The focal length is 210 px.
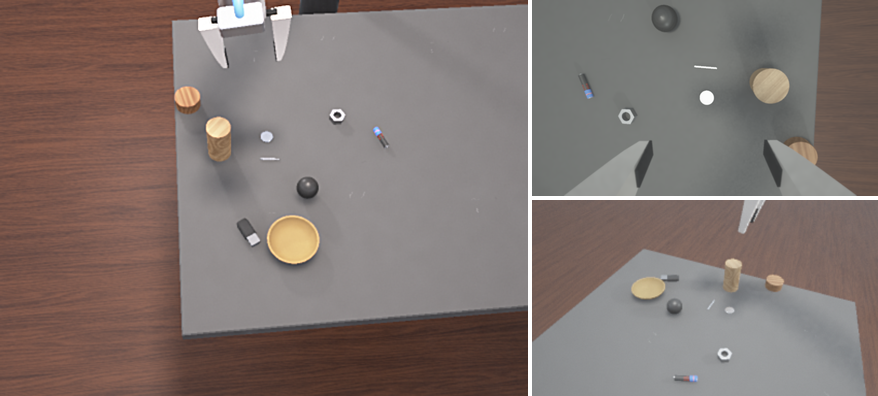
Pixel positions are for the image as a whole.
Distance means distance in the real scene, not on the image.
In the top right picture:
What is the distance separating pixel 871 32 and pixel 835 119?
0.450 meters

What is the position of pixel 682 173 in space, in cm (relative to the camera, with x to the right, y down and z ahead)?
(-4.2, 13.7, 38.8)

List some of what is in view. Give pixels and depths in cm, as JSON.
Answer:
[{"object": "coin", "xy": [706, 98], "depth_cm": 35.9}, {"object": "battery", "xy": [585, 86], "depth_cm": 38.1}, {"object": "ball", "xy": [664, 18], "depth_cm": 31.4}, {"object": "nut", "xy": [624, 117], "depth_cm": 38.1}, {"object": "cylinder", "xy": [769, 85], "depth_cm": 26.4}]

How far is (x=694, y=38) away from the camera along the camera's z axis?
350mm

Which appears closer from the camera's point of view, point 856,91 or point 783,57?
point 783,57

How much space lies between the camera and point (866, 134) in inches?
43.06

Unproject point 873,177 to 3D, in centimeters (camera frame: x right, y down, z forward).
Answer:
(87.6, 41.3, 111.9)

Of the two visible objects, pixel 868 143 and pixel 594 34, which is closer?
pixel 594 34

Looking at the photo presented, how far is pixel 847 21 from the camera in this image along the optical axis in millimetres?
1033

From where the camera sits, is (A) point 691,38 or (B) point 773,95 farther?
(A) point 691,38

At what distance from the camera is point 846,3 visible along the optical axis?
1023 mm

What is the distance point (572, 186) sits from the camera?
0.427 meters

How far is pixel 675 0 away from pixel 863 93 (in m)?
1.113

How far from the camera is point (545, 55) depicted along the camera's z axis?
0.395 meters

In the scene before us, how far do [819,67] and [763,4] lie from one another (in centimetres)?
89.8

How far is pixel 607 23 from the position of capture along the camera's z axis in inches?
14.49

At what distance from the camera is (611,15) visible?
1.197 feet

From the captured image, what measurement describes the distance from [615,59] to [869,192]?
4.576 feet
